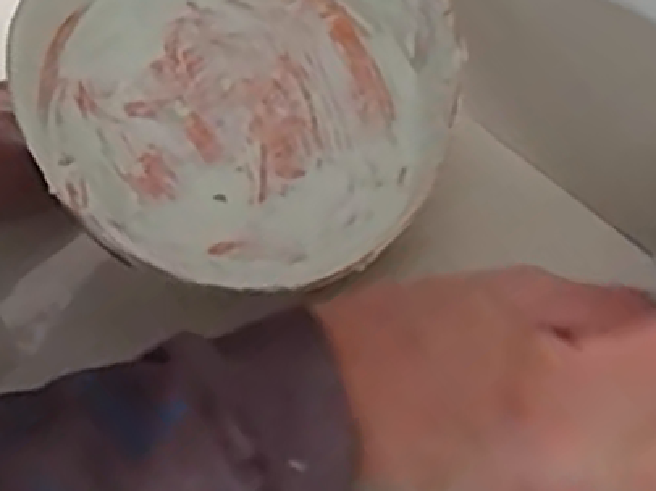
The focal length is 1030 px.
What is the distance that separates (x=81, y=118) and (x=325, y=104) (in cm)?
10.5

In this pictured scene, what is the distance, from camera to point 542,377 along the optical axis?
0.865 ft

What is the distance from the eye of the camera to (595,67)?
0.383 m

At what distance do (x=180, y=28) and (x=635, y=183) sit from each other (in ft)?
0.684

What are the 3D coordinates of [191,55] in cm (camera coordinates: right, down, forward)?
(-6.0, -8.4, 45.0)

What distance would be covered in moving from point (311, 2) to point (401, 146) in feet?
0.281

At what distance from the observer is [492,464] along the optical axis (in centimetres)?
27.2

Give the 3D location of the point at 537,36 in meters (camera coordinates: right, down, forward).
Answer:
(0.084, -0.084, 0.409)

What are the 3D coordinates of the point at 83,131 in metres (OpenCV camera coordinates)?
(-0.101, -0.047, 0.423)

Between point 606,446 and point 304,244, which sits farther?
point 304,244

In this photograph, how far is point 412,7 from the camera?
1.461 feet

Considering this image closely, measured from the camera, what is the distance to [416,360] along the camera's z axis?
0.923 feet

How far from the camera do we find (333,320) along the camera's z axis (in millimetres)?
300

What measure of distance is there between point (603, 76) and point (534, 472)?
175 millimetres

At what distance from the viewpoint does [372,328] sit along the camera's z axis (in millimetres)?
293

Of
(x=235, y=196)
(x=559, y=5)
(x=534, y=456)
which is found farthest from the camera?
(x=235, y=196)

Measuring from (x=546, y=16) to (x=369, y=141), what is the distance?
0.095 m

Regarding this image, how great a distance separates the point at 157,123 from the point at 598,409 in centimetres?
23.8

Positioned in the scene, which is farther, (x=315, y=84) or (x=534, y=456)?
(x=315, y=84)

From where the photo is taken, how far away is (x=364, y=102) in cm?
45.4

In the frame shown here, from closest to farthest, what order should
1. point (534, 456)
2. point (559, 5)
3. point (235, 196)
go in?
point (534, 456), point (559, 5), point (235, 196)

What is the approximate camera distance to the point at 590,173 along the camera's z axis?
1.365 feet

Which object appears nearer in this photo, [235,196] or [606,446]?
[606,446]
